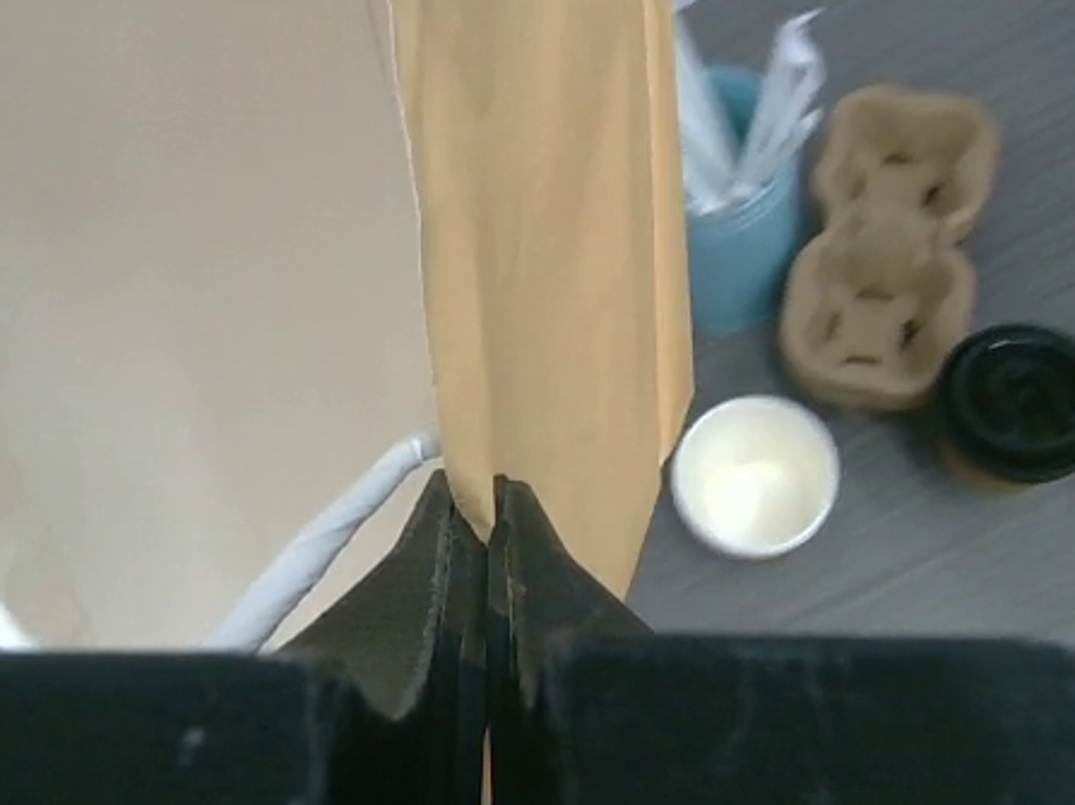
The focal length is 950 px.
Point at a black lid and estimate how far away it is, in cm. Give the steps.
Location: (1025, 404)
Edge pixels: (1024, 325), (1024, 481)
Span in pixels = 481 - 325 = 156 px
True span ≈ 8.7 cm
Depth = focal length · true span / span in pixels = 950 · 8.7 / 156 = 53.0 cm
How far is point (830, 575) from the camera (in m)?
0.594
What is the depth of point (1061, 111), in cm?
65.8
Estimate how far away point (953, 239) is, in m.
0.582
